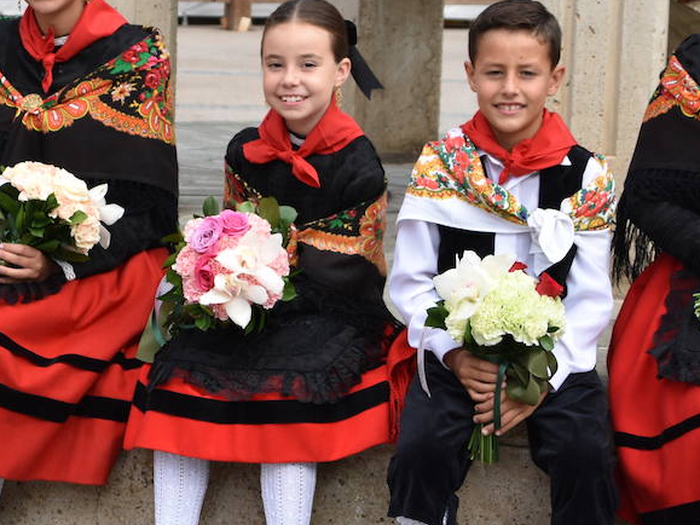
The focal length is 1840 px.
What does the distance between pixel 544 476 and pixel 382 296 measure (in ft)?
1.87

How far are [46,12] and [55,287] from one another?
0.70 m

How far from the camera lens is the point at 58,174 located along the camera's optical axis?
3.94 m

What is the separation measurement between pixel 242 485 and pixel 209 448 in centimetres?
21

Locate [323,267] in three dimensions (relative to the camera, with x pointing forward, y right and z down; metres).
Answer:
(3.98, -0.06, 0.01)

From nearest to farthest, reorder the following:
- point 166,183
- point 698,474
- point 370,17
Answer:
point 698,474 < point 166,183 < point 370,17

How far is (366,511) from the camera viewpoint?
12.7 ft

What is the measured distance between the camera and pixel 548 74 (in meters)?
3.83

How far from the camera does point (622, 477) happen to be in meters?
3.66

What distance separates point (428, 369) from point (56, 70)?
1.26m

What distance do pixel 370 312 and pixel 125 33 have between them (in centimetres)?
96

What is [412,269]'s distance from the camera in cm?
383

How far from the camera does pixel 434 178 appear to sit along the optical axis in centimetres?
386

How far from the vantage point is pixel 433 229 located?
3867 mm

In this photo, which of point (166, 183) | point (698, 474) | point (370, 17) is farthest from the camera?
point (370, 17)

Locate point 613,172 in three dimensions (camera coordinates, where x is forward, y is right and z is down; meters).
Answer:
(4.79, 0.68, -0.23)

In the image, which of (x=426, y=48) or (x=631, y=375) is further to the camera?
(x=426, y=48)

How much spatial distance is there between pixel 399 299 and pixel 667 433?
2.02 feet

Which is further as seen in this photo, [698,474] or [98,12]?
[98,12]

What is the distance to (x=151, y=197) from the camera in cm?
429

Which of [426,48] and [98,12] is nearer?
[98,12]

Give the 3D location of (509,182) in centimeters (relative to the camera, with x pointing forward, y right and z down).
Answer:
(386, 33, -17)

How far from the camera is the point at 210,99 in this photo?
12.8 m
